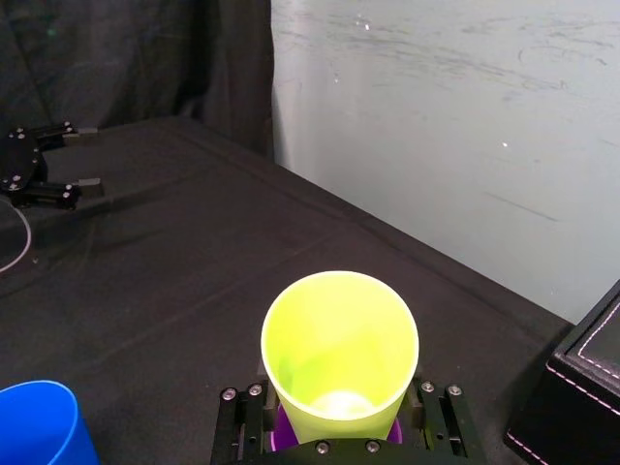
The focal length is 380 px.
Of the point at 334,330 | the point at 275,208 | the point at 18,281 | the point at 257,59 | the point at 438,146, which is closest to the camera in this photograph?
the point at 334,330

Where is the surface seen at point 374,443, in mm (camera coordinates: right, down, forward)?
(19, 65, 121)

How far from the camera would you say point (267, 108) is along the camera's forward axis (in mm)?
881

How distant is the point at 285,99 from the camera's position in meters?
1.016

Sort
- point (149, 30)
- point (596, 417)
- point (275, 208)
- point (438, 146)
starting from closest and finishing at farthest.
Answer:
point (596, 417)
point (275, 208)
point (438, 146)
point (149, 30)

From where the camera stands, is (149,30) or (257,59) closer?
(149,30)

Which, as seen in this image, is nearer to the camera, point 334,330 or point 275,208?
point 334,330

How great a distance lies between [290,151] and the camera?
1.084 m

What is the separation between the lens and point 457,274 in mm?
405

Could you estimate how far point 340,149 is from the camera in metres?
0.912

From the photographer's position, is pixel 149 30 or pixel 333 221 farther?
pixel 149 30

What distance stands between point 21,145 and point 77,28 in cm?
46.3

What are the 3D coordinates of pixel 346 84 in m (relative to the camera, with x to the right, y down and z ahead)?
(0.070, -0.332, 0.821)

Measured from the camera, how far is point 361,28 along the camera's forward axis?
28.87 inches

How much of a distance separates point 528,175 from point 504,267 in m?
0.174

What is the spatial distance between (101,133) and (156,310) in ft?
1.845

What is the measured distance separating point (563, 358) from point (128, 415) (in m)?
0.289

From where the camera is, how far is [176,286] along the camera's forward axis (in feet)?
1.292

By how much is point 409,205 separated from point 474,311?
1.518 ft

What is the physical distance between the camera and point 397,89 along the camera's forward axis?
2.357ft

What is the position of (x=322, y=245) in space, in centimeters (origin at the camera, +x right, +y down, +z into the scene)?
(1.0, 0.8, 45.0)

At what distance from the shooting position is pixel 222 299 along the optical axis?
377mm

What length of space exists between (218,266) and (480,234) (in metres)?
0.488
